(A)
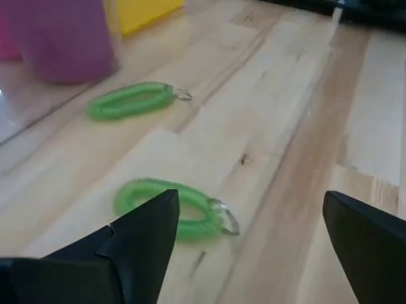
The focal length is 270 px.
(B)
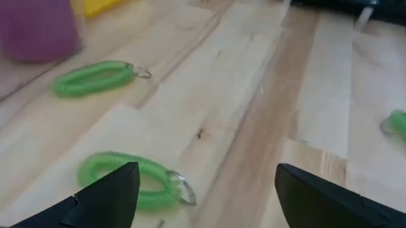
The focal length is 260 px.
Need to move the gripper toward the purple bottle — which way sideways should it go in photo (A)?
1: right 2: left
2

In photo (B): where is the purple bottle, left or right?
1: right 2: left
2

